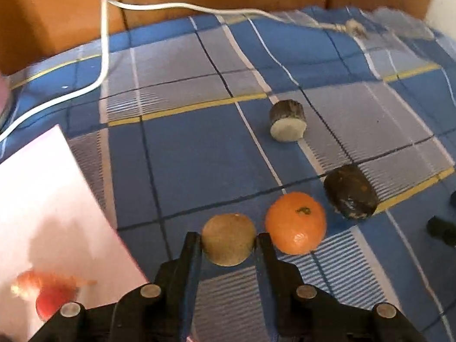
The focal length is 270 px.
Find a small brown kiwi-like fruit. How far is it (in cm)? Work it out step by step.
Pixel: (228, 238)
Edge pixels: (227, 213), (230, 266)
Span in pixels = sqrt((230 - 227)^2 + (266 - 213)^2) = 53 px
Physical span: about 2.5 cm
Depth = focal length * physical span / span in pixels = 270 * 2.5 / 53 = 12.7 cm
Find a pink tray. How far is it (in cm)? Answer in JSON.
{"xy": [25, 214], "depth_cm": 17.7}
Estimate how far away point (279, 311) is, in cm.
7.1
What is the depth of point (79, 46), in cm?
33.0
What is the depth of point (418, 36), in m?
0.419
